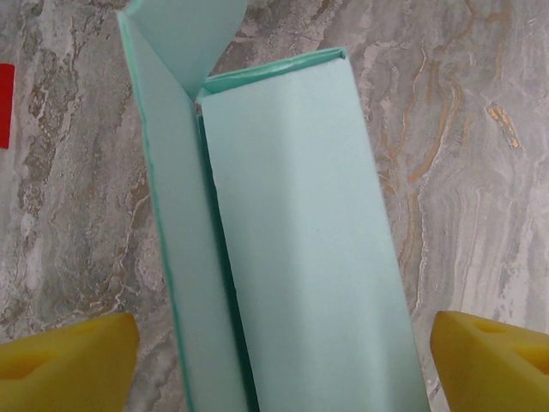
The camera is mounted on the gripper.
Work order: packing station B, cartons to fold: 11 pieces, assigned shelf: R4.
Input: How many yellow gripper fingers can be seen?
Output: There are two yellow gripper fingers.
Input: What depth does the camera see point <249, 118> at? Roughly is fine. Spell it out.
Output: Eight centimetres.
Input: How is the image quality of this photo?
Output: Slightly soft and a bit grainy
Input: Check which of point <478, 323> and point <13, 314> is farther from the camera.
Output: Point <13, 314>.
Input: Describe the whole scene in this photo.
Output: A pale teal box with an open flap lies on a grey, marble-patterned surface with brownish veins. Two yellow gripper fingers reach in from the lower left and right edges. A small piece of something red shows at the left edge.
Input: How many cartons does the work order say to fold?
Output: 11 pieces
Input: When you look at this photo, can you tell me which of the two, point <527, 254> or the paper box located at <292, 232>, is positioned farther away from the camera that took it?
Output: Point <527, 254>.
